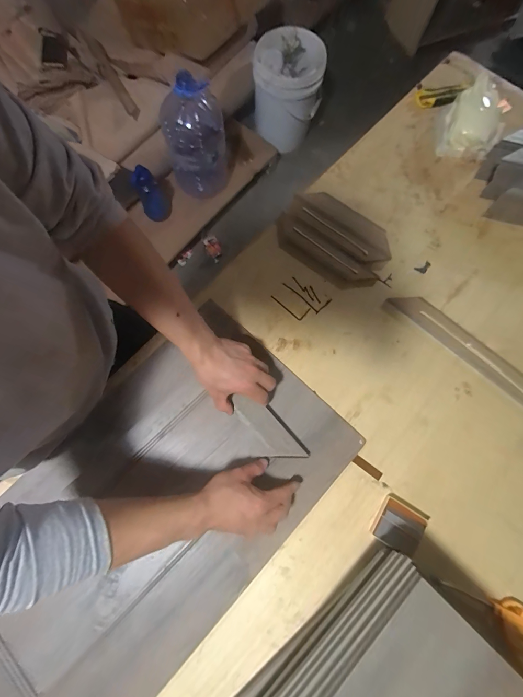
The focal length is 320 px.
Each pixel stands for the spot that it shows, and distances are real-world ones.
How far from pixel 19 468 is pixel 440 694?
586 millimetres

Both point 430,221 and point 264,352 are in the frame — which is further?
point 430,221

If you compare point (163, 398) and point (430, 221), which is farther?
point (430, 221)

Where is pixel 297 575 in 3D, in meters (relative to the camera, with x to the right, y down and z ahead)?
(0.054, 0.349, 0.504)

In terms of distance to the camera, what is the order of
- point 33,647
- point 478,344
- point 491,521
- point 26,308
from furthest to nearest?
point 478,344 → point 491,521 → point 33,647 → point 26,308

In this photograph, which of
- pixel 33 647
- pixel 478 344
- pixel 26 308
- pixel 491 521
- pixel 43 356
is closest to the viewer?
pixel 26 308

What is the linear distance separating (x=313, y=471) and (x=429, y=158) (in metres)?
0.680

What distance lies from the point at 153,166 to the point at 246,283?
1.107 m

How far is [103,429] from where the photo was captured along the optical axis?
52.9 centimetres

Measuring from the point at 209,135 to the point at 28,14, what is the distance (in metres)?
0.780

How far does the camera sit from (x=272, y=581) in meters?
0.499

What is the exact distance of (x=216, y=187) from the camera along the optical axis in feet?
4.767

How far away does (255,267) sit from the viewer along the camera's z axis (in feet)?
2.014

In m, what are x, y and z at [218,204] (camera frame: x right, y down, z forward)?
(-0.200, -0.655, 1.457)

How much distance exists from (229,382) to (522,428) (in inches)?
20.07

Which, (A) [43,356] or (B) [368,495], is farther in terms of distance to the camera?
(B) [368,495]

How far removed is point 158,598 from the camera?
47.2 centimetres

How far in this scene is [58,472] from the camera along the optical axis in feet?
1.673

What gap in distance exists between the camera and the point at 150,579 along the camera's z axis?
1.552 feet

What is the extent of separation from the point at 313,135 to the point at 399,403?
1.706m

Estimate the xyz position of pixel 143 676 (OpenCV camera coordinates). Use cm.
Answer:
(-16.7, 46.0, 45.2)

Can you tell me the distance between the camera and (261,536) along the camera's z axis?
0.504m

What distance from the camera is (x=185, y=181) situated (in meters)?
1.394
